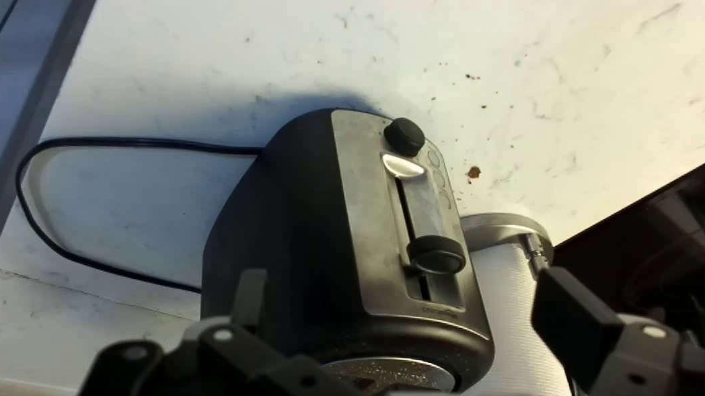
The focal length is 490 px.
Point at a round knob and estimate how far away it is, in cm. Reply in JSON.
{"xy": [403, 137], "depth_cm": 33.4}
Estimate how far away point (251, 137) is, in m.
0.386
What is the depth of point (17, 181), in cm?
39.0
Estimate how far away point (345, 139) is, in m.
0.328
